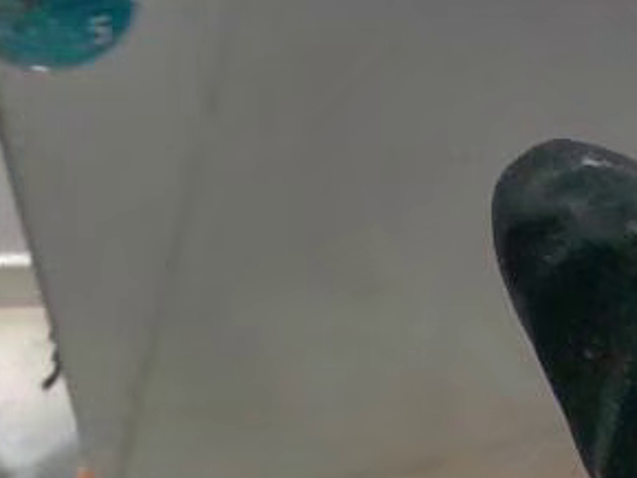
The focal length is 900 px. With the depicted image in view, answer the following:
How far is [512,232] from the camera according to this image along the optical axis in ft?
0.337

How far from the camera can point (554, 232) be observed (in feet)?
0.306

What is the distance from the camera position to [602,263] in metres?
0.085

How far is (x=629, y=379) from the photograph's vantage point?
3.22 inches

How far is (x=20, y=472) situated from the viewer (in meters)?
1.006

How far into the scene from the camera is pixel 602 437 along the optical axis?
8.7 cm
